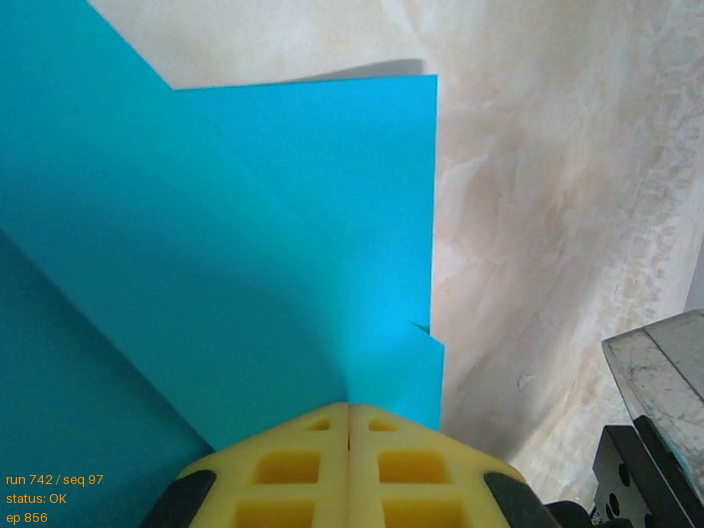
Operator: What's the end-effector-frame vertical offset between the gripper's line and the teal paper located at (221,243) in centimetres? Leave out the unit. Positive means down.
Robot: -4.8
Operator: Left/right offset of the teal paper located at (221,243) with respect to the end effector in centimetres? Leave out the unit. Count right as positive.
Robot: -1.8
